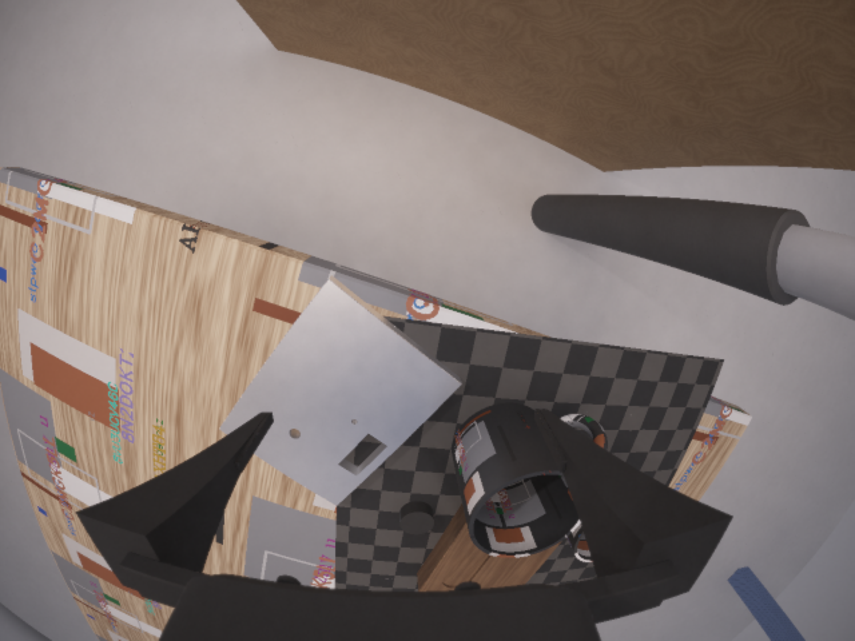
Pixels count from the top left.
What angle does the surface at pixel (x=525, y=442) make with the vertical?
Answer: about 0 degrees
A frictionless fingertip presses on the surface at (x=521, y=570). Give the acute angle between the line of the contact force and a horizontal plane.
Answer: about 90 degrees
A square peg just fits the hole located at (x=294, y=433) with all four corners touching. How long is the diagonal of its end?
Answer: about 0.009 meters
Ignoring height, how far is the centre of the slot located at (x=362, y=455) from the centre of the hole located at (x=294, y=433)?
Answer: about 0.050 meters
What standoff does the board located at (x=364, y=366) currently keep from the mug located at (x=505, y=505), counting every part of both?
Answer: about 0.028 meters
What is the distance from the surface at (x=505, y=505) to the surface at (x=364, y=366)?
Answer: about 0.149 meters
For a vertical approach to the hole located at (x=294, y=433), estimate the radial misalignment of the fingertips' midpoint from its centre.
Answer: about 0.102 meters
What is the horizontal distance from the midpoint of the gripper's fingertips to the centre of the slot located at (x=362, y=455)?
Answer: about 0.093 meters
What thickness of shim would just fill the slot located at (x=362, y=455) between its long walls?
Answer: about 0.017 meters
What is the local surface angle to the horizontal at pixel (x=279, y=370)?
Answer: about 0 degrees
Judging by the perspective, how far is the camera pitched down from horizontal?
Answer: about 72 degrees
